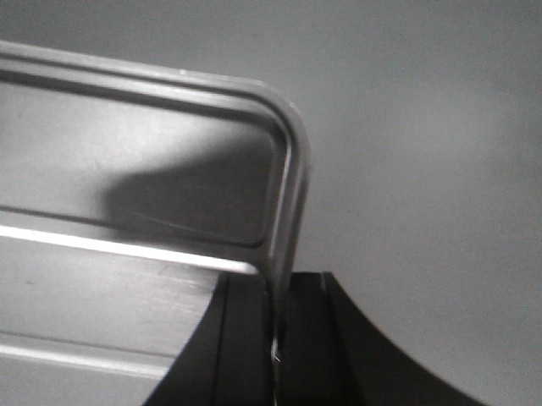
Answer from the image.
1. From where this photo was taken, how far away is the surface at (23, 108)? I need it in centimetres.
12.0 centimetres
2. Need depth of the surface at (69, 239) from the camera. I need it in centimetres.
12.7 centimetres
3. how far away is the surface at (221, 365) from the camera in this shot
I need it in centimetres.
7.7 centimetres
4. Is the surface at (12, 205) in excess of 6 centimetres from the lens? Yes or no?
Yes
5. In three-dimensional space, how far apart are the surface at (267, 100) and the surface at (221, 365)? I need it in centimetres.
6.6 centimetres
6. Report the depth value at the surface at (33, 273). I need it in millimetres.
137 millimetres
